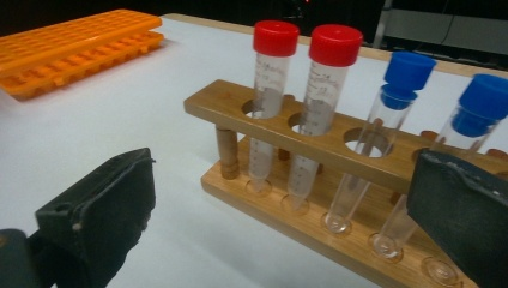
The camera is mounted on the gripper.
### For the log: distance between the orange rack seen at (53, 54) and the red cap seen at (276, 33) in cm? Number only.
34.8

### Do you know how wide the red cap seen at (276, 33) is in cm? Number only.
1.9

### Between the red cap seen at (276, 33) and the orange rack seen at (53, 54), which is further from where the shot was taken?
orange rack

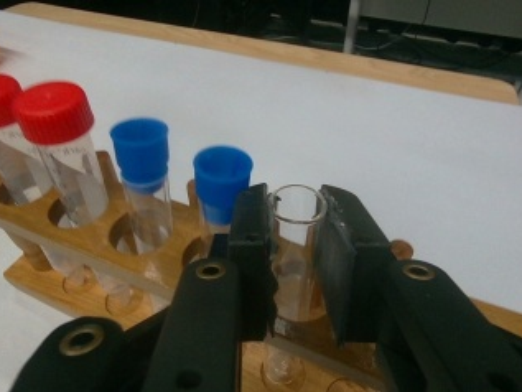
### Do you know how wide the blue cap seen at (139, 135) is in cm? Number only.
1.5

